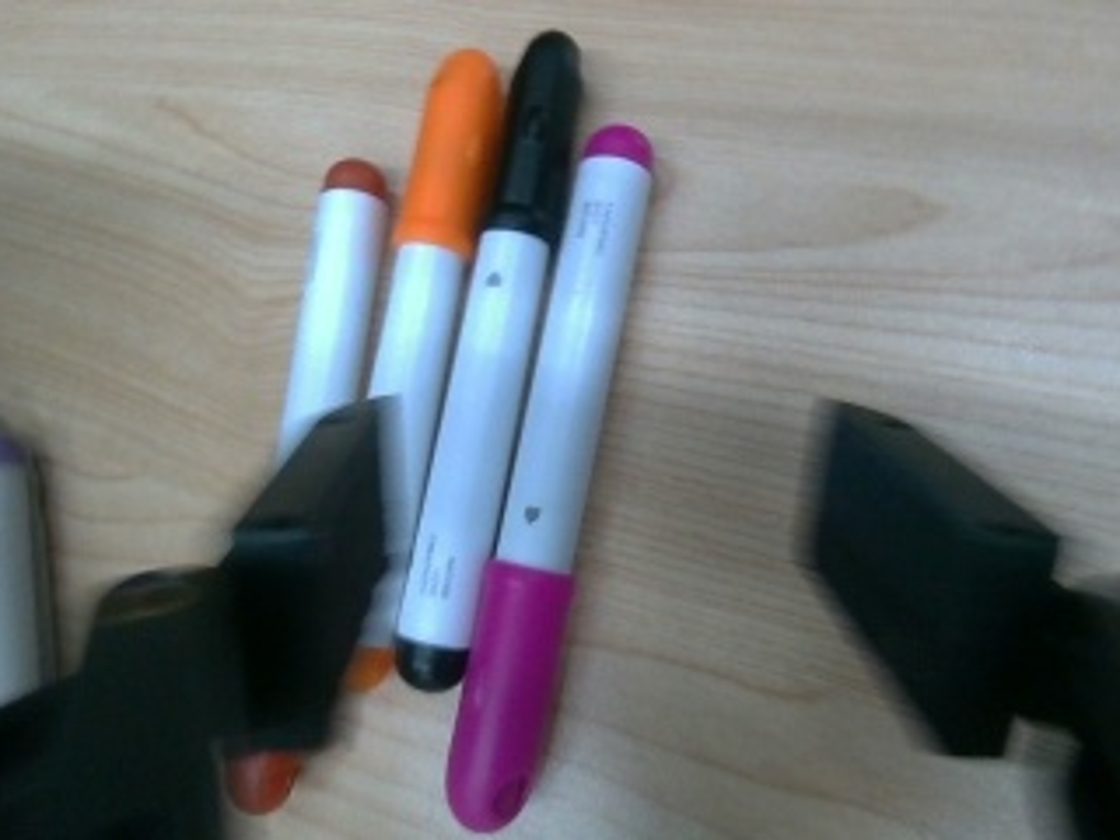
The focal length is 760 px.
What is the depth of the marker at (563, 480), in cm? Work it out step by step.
Actual size ≈ 1.4 cm
Opposite edges: (515, 471), (591, 486)
Apparent size = √((591 − 515)² + (486 − 471)²) = 77 px
Distance from the camera = focal length × actual size / apparent size = 760 × 1.4 / 77 = 13.8 cm
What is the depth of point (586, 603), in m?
0.149
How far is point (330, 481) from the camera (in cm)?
7.8
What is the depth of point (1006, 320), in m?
0.139
